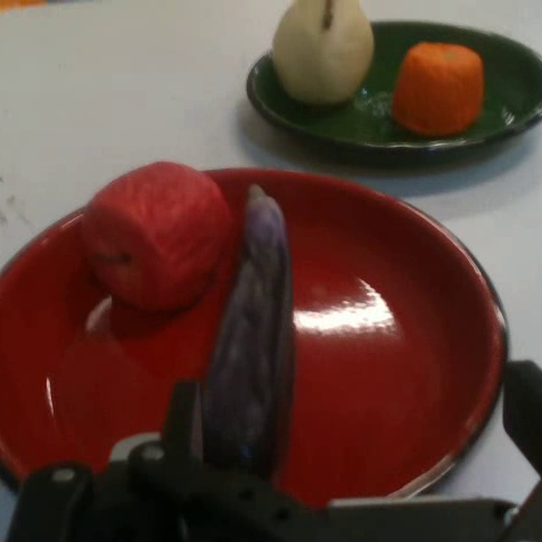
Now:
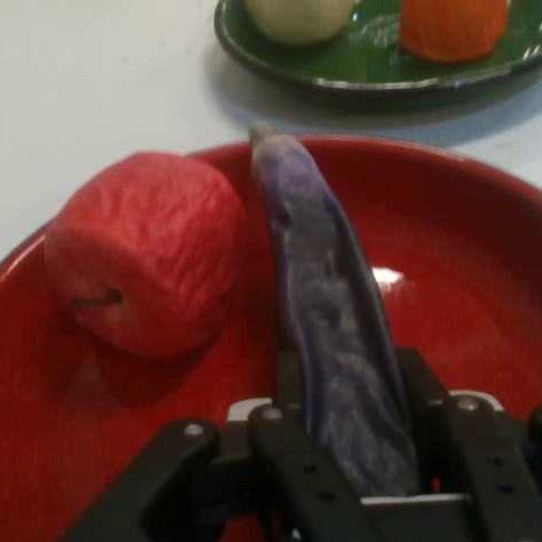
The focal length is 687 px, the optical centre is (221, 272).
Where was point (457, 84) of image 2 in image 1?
[422, 150]
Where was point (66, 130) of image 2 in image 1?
[118, 145]
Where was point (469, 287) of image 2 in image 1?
[386, 295]
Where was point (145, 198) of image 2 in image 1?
[157, 191]
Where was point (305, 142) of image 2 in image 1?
[288, 175]
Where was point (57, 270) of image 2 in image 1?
[89, 234]
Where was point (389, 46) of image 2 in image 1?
[385, 116]
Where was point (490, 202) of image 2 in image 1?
[411, 235]
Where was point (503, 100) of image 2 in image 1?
[461, 169]
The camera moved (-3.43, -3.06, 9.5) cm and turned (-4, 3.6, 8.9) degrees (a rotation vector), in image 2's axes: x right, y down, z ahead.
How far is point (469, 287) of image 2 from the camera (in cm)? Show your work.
In image 1: (386, 295)
Lens distortion: small
Without the rotation = (386, 295) rotated by (4, -3.6, -8.9) degrees = (339, 225)
Shift in x = 339 - 469 = -130 px
Pixels from centre = 339 - 221 = 118 px
Depth = (focal length * move right - pixels from centre * move ahead) / shift = (687 * (-3.43) - 118 * 9.5) / (-130) = (-2356.41 - 1121) / (-130) = -3477.41 / (-130) = 26.7 cm
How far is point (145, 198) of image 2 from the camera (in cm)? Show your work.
In image 1: (157, 191)
Lens distortion: small
Without the rotation = (157, 191) rotated by (4, -3.6, -8.9) degrees = (97, 156)
Shift in x = 97 - 145 = -48 px
Pixels from centre = 97 - 221 = -124 px
Depth = (focal length * move right - pixels from centre * move ahead) / shift = (687 * (-3.43) - (-124) * 9.5) / (-48) = (-2356.41 - (-1178)) / (-48) = -1178.41 / (-48) = 24.6 cm
